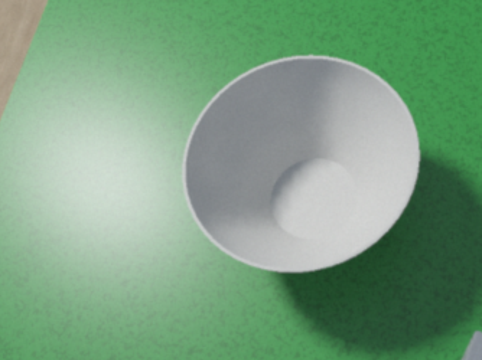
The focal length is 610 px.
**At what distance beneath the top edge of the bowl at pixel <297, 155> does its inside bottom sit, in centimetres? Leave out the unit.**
6.7

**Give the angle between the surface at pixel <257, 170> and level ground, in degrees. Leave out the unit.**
52

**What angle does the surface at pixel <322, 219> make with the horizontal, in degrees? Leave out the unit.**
0

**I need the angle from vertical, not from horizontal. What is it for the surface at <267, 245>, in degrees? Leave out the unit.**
35

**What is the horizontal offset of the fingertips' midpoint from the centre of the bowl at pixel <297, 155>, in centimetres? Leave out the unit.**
17.1

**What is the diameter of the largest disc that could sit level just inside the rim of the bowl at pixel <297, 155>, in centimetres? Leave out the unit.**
14.2

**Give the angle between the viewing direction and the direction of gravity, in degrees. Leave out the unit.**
29

